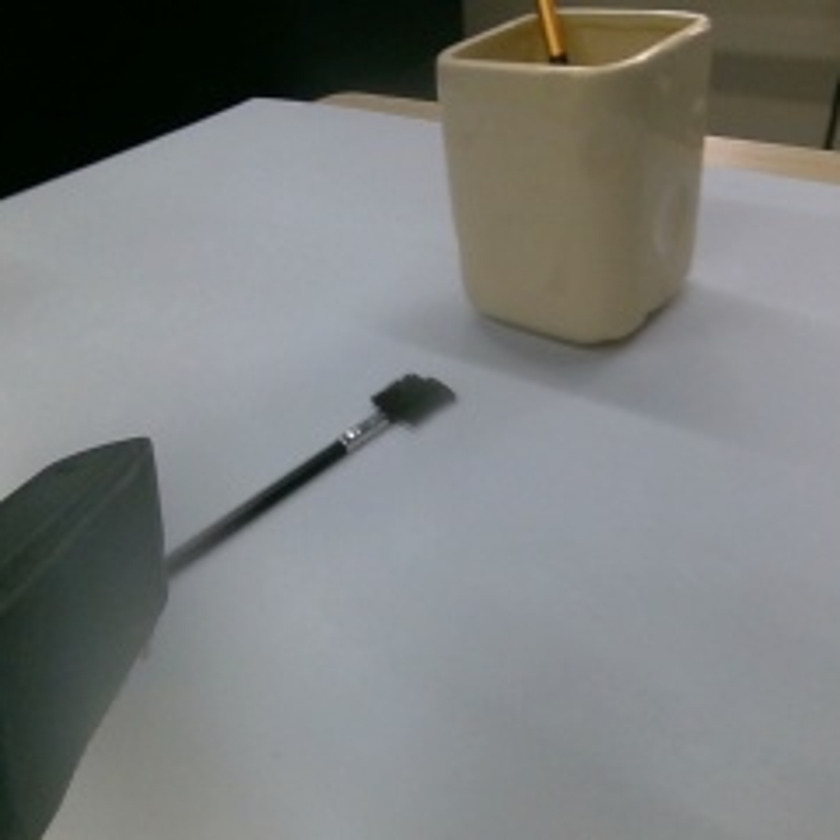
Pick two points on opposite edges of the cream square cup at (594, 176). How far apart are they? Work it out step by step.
Physical size ~ 9.6 cm
Edges: (449, 176), (698, 176)
Size in pixels = 698 - 449 = 249 px
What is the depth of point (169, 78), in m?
0.98
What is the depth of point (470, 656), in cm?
20.5
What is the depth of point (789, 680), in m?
0.19
